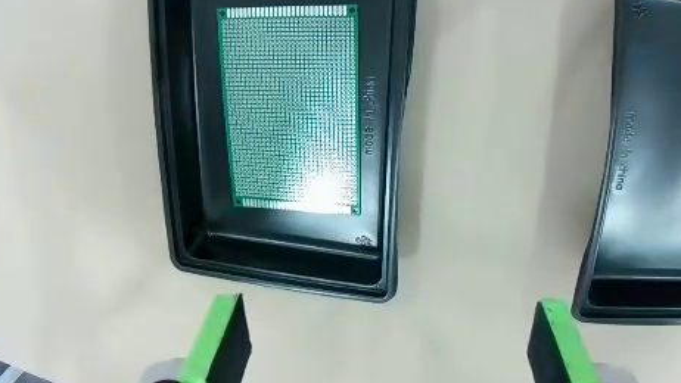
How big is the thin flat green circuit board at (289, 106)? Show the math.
Actual size ≈ 12.0 cm
Edge pixels: (287, 5), (292, 210)
Size in the image = sqrt((292 - 287)^2 + (210 - 5)^2) = 205 px
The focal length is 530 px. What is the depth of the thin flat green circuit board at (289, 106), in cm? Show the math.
Distance = focal length * actual size / size in the image = 530 * 12.0 / 205 = 31.0 cm
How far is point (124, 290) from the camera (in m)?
0.365
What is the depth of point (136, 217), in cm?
33.8
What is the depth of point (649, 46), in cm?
24.6
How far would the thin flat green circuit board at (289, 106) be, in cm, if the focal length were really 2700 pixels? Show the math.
Distance = focal length * actual size / size in the image = 2700 * 12.0 / 205 = 158.0 cm
